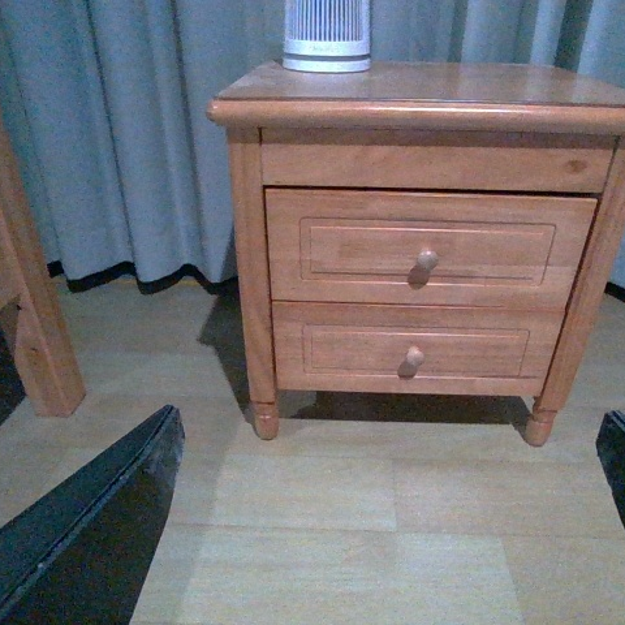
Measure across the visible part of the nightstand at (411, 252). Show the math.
Real size ≈ 42.5 cm
Endpoints: (238, 248), (614, 257)
Size in pixels = √((614 − 238)² + (257 − 248)²) = 376 px
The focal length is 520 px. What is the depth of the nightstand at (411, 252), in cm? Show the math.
Distance = focal length × real size ÷ size in pixels = 520 × 42.5 ÷ 376 = 58.8 cm
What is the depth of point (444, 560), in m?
0.62
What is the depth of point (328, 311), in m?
0.64
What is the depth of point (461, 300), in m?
0.63
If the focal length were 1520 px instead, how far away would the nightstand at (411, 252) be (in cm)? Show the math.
Distance = focal length × real size ÷ size in pixels = 1520 × 42.5 ÷ 376 = 171.8 cm
